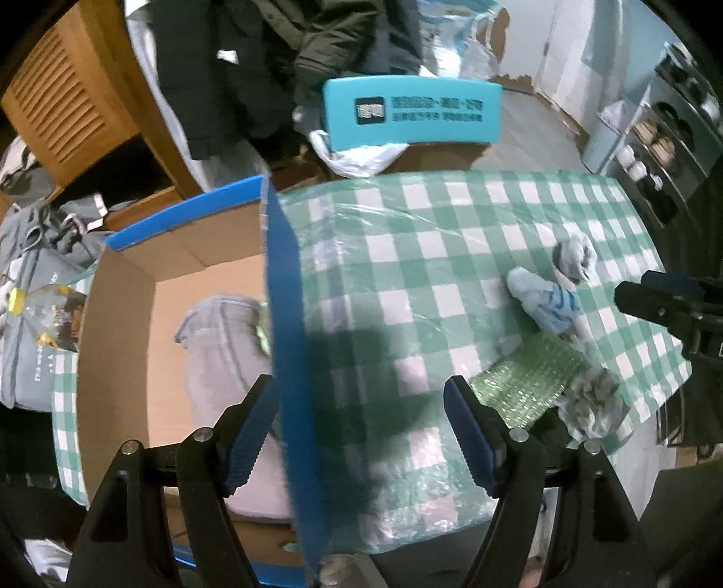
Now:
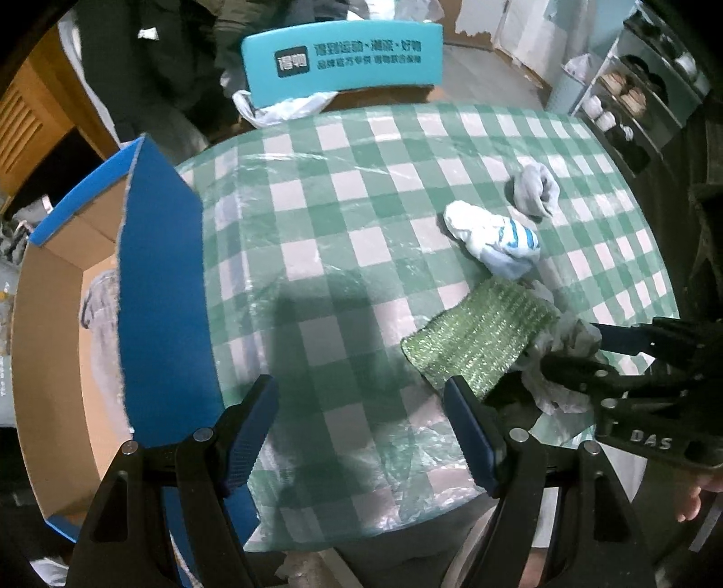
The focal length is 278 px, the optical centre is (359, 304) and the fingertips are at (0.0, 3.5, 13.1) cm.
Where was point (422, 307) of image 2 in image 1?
[487, 353]
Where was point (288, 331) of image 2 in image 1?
[384, 367]
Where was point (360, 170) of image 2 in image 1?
[440, 231]
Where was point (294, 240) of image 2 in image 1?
[389, 290]
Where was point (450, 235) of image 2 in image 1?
[510, 294]
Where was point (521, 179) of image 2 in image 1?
[566, 247]
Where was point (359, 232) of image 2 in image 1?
[440, 287]
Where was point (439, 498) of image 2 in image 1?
[490, 506]
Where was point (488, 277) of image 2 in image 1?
[537, 332]
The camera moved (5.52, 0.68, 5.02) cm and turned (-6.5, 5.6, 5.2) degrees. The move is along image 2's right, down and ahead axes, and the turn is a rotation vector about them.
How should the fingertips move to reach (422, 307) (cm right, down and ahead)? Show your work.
Match in image 1: (487, 353)
Lens distortion: too large to triangulate
Depth by eye ≈ 22.6 cm
Right of the camera = (x - centre x) · depth / focal length = (422 - 359) · 22.6 / 278 = 5.1 cm
Down from the camera = (y - centre y) · depth / focal length = (307 - 304) · 22.6 / 278 = 0.2 cm
From the fingertips = (right, down, depth) - fingertips = (5.1, 0.2, 22.6) - (0.0, 3.5, 13.1) = (5.1, -3.3, 9.5) cm
Between the fingers? no
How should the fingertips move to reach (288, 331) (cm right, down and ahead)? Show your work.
Match in image 1: (384, 367)
Lens distortion: small
With the camera's turn undone = (384, 367) rotated by (6.5, -5.6, -5.2) degrees = (361, 333)
Shift in x = 361 - 288 = 73 px
Pixels from centre = 361 - 359 = 2 px
Depth = (focal length · move right - pixels from centre · move ahead) / shift = (278 · 5.52 - 2 · 5.02) / 73 = (1534.56 - 10.04) / 73 = 1524.52 / 73 = 20.9 cm
Right of the camera ≈ -5.5 cm
Down from the camera ≈ 2.0 cm
From the fingertips = (right, down, depth) - fingertips = (-5.5, 2.0, 20.9) - (0.0, 3.5, 13.1) = (-5.5, -1.5, 7.8) cm
Between the fingers? no
